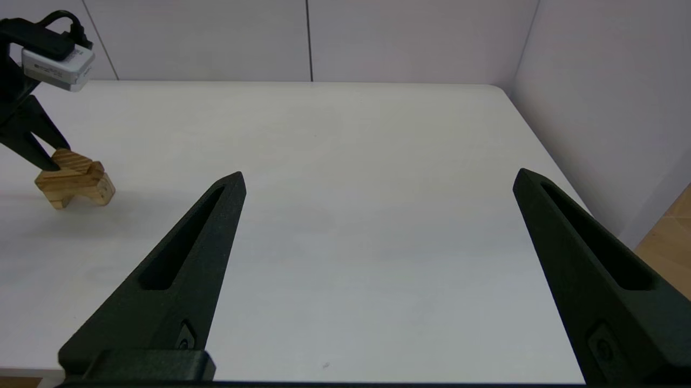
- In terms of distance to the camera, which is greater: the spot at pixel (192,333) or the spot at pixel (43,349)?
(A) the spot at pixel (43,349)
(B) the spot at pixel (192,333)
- A
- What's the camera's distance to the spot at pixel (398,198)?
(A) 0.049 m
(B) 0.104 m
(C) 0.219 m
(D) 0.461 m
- D
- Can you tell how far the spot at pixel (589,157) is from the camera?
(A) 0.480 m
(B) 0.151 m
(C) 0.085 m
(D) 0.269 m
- A
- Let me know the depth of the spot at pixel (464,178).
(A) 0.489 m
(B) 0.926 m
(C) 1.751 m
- A
